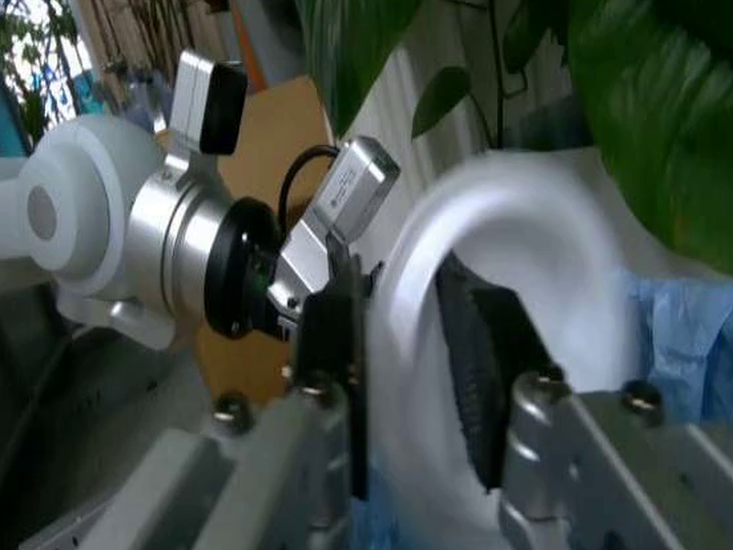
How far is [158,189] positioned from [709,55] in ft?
1.027

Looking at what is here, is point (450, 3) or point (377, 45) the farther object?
point (450, 3)

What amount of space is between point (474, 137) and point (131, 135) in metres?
0.532

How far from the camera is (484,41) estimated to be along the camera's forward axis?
21.14 inches

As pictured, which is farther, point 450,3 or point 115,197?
point 450,3

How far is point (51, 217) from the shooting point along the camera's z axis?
265 millimetres

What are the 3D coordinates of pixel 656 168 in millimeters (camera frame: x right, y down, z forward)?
(165, -45, 246)

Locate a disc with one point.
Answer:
(572, 269)

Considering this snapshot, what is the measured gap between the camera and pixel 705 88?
0.229 meters

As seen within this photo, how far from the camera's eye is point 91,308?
0.294m

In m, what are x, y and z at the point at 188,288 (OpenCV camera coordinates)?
(-0.112, 0.006, 0.266)

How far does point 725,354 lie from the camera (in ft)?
0.491

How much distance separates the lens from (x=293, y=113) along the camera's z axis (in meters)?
0.793

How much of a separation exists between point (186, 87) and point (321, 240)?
10.6cm

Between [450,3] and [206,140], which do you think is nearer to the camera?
[206,140]

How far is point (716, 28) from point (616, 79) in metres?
0.045

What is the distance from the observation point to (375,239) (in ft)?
2.368

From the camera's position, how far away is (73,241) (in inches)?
10.29
